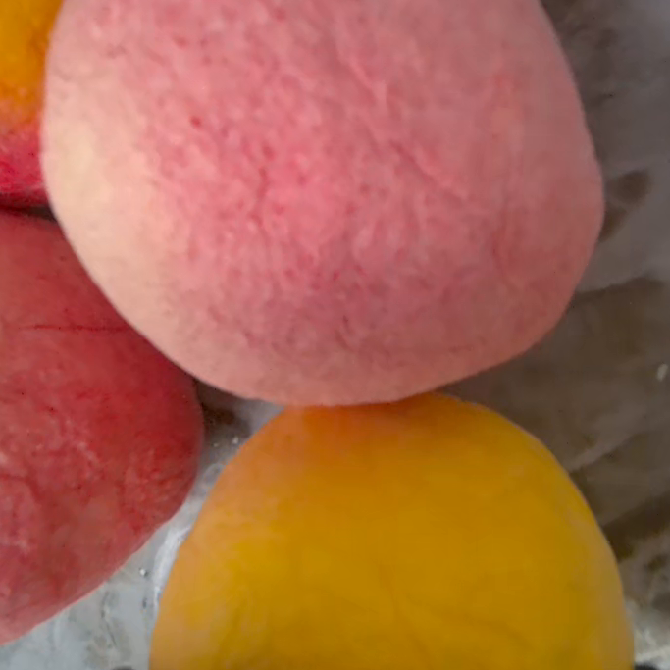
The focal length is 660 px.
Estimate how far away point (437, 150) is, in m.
0.07
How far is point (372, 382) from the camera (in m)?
0.08
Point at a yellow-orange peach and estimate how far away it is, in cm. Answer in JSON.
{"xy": [395, 608], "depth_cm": 7.6}
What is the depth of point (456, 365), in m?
0.08
